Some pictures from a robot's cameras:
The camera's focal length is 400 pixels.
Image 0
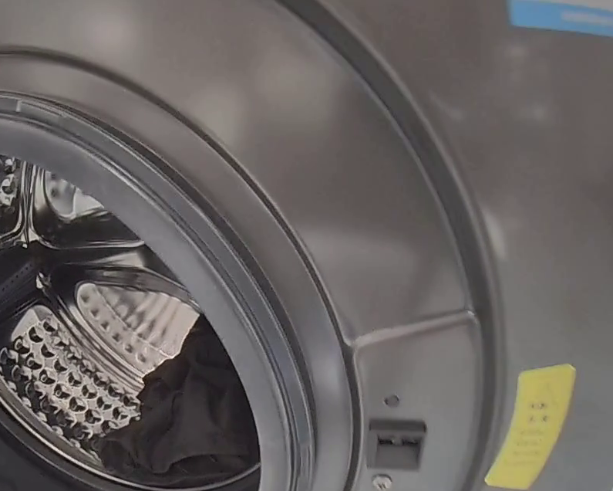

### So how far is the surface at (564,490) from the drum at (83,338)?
55.6 cm

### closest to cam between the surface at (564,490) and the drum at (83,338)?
the surface at (564,490)

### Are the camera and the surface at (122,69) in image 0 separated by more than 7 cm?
yes

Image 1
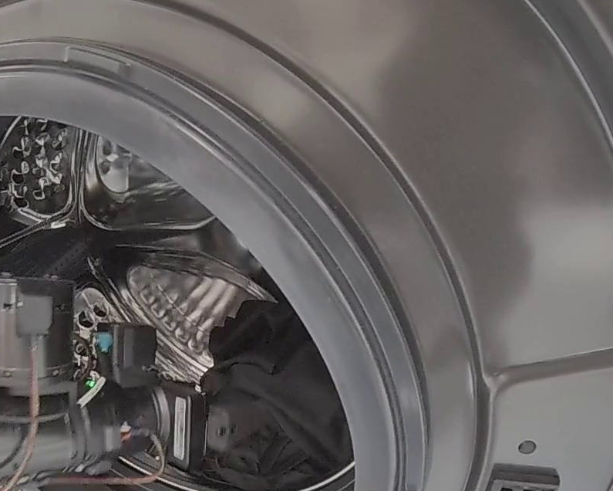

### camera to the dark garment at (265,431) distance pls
27.2 cm

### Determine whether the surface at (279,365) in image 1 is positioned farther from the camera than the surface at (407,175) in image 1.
yes

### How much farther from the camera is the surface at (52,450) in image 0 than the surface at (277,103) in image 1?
18.6 cm

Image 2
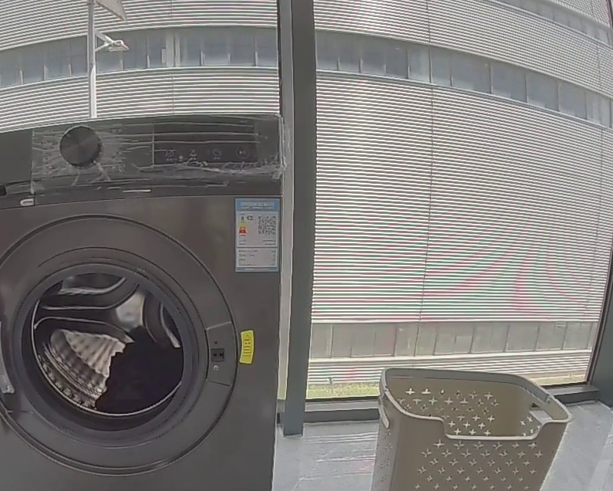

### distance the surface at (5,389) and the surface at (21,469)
17.1 cm

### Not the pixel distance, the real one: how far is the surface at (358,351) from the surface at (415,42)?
101.0 cm

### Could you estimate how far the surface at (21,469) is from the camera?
52.8 cm

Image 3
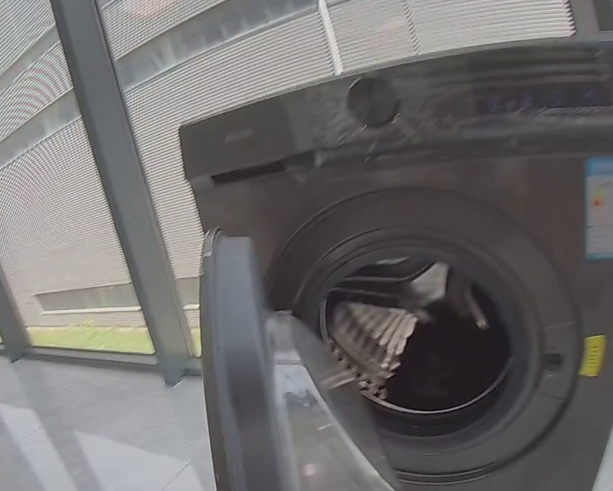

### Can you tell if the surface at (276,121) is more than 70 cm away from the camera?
no

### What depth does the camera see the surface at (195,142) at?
57.3 cm

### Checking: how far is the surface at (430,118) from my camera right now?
45.2 cm

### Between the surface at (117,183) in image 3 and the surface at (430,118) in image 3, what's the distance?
118.9 cm

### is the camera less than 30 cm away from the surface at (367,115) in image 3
no

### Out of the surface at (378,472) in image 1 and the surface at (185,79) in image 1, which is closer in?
the surface at (185,79) in image 1

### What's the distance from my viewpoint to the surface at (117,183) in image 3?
133.7 cm

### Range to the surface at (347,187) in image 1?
9.5 cm

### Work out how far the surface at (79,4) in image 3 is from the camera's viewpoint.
124.3 cm

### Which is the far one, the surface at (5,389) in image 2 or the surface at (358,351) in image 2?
the surface at (358,351) in image 2

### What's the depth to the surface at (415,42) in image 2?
126.9 cm

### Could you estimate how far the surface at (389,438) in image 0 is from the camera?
14.1 cm

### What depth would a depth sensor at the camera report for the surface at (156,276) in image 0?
45.8 cm

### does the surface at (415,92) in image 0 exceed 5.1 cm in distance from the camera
yes

